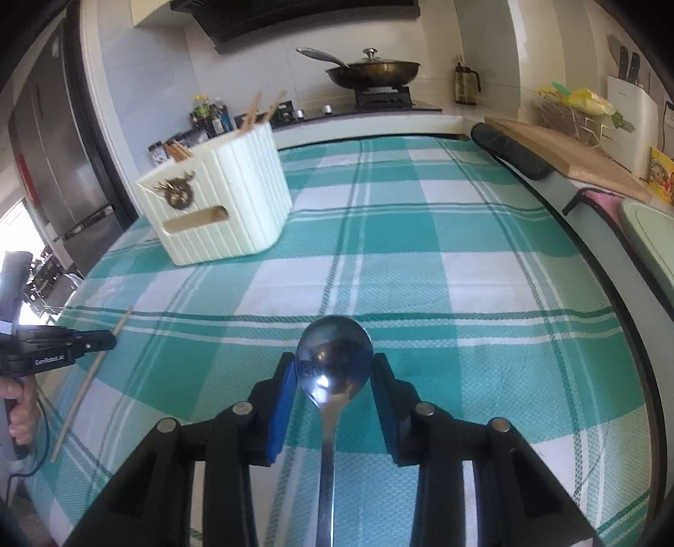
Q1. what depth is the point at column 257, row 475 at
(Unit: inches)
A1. 4.6 inches, roughly.

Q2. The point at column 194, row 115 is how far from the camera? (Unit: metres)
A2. Approximately 0.839 metres.

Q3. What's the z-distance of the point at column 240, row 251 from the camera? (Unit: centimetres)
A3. I'd say 26.8 centimetres.

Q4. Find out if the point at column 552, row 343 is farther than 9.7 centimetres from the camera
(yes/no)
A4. Yes.

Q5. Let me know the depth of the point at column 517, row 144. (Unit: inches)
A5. Estimated at 10.8 inches.

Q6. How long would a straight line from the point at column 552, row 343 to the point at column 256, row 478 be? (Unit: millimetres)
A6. It's about 212 millimetres.

